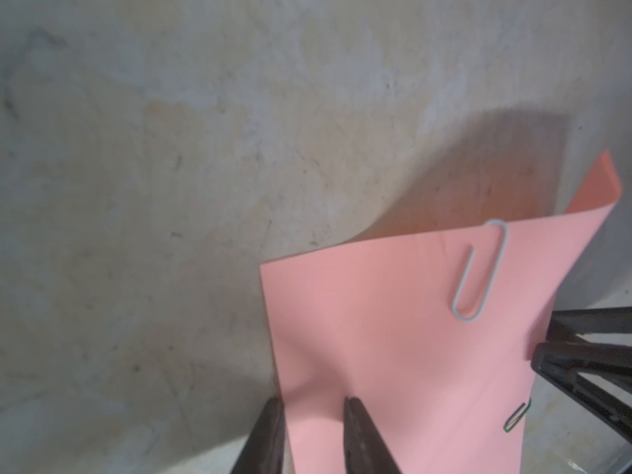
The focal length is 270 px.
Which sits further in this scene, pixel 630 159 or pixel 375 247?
pixel 630 159

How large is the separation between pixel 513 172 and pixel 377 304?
0.221 ft

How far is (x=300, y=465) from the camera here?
3.77 inches

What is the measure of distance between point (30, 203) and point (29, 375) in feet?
0.12

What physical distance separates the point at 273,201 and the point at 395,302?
0.05 meters

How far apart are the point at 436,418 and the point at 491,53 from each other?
0.430 ft

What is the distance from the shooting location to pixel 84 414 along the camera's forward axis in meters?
0.06

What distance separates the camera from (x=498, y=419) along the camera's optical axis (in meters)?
0.15

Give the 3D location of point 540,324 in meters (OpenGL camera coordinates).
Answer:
(0.107, -0.039, -0.133)

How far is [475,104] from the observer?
8.9cm

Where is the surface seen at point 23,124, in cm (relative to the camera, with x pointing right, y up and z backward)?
(-5.3, 1.9, -4.8)

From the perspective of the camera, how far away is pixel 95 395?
63 millimetres

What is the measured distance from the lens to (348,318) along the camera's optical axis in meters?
0.09

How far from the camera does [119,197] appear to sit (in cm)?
5.6

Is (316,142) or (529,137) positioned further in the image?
(529,137)

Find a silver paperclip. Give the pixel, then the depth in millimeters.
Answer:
[477, 274], 105 millimeters

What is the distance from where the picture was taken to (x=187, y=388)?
0.07 metres

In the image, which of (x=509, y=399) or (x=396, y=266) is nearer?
(x=396, y=266)
